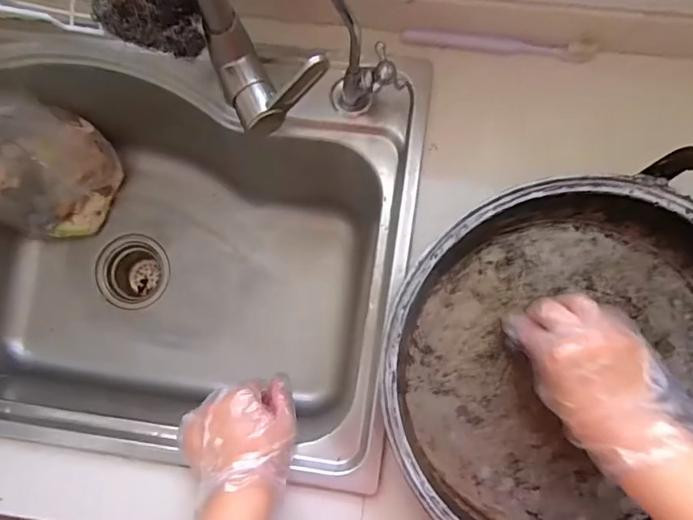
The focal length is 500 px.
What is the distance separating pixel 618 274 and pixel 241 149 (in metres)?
0.48

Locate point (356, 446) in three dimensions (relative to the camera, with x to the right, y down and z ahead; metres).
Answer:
(0.009, 0.184, 0.469)

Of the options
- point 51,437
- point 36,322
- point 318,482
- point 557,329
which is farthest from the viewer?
point 36,322

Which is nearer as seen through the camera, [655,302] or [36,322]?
[655,302]

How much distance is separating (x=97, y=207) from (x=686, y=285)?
0.71 metres

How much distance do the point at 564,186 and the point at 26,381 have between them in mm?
687

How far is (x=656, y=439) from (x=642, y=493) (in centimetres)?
3.9

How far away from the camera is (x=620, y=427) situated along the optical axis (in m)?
0.36

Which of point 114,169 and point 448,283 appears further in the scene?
point 114,169

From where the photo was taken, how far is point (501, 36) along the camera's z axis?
543 millimetres

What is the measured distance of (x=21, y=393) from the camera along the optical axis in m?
0.63

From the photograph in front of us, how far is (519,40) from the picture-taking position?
544 mm

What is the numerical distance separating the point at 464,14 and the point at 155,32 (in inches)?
11.48

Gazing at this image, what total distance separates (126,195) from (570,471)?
0.66 meters

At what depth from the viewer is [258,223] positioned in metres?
0.72

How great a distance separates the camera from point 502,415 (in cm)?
46.7

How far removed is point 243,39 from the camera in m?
0.47

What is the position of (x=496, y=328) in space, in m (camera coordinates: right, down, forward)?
(0.140, 0.069, 0.481)

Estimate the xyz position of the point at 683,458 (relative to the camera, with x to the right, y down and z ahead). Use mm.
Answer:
(220, 132, 330)

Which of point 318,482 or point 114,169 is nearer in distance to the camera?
point 318,482

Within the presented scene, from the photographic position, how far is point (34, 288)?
26.72 inches

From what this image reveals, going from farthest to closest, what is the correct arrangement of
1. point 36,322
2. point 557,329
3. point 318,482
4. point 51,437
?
1. point 36,322
2. point 51,437
3. point 318,482
4. point 557,329

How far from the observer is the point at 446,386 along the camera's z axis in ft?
1.55
